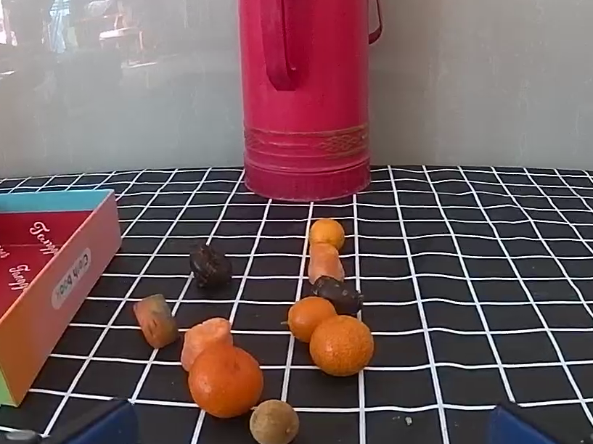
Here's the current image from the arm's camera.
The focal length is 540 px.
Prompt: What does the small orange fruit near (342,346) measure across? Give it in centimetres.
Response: 3.9 centimeters

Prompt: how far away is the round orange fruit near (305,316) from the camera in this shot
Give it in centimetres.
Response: 34.8 centimeters

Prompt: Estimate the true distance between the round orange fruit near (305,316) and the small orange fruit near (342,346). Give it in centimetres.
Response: 4.1 centimeters

